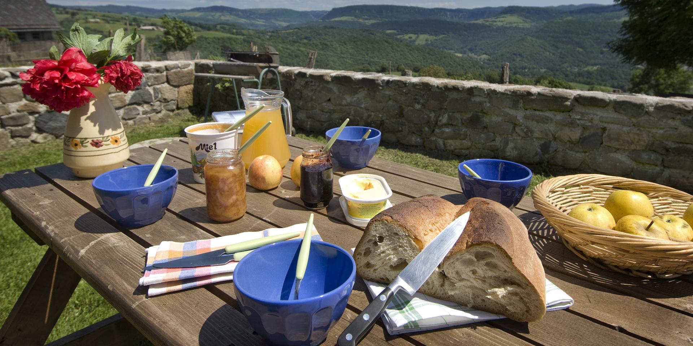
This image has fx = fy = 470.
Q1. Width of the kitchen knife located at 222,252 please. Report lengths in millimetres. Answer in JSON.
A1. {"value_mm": 22}

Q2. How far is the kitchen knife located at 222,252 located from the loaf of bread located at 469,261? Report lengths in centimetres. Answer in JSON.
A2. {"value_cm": 34.2}

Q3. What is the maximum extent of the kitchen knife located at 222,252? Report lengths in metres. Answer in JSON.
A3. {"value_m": 0.219}

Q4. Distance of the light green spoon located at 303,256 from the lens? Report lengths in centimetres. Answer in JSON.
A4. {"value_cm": 53.5}

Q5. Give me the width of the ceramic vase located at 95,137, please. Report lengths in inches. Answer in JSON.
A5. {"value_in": 5.0}

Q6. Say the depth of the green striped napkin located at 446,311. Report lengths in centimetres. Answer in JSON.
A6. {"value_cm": 56.6}

